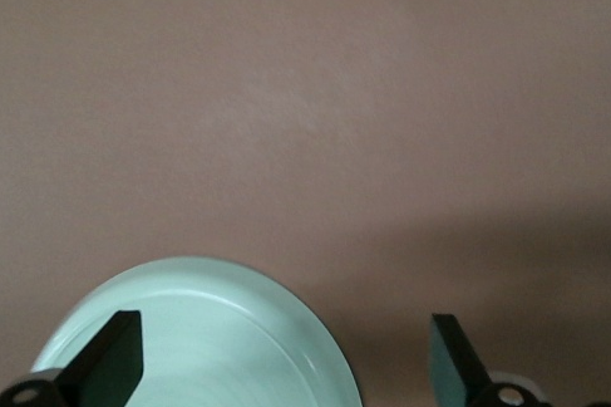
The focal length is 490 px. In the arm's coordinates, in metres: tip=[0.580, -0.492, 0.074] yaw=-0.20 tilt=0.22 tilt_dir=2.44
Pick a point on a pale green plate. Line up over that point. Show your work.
Pale green plate: pixel (242, 361)
Spot straight below the gripper: (329, 265)
Gap right in the picture: about -0.037 m
Gap up in the picture: about -0.039 m
Picture right, in the arm's axes = (cos(yaw), sin(yaw)) = (cos(-0.20), sin(-0.20)) = (0.980, -0.199)
Picture up, in the arm's axes = (-sin(yaw), cos(yaw)) = (0.199, 0.980)
Move = gap right * picture right + gap up * picture up = -0.037 * (0.980, -0.199) + (-0.039) * (0.199, 0.980) = (-0.044, -0.031) m
Goal = tip + move = (0.580, -0.492) + (-0.044, -0.031) = (0.536, -0.523) m
Length of the move = sqrt((-0.044)^2 + (-0.031)^2) = 0.054 m
Already lined up (within 0.02 m)? 0.054 >= 0.02, so no
